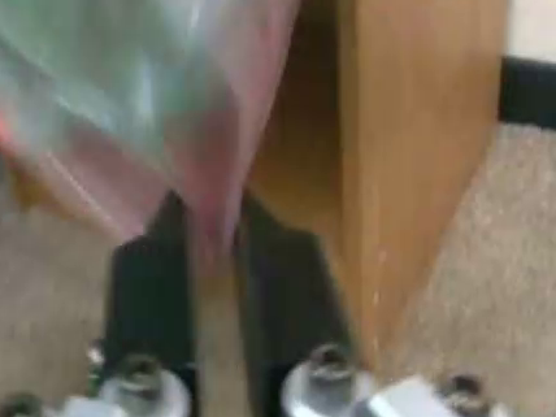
| farther from lens, pixel (299, 130) or the table at (424, 124) | pixel (299, 130) |
| farther from lens, pixel (369, 259) or pixel (68, 330) | pixel (68, 330) |
| camera depth of pixel (450, 5) | 49.8 cm |
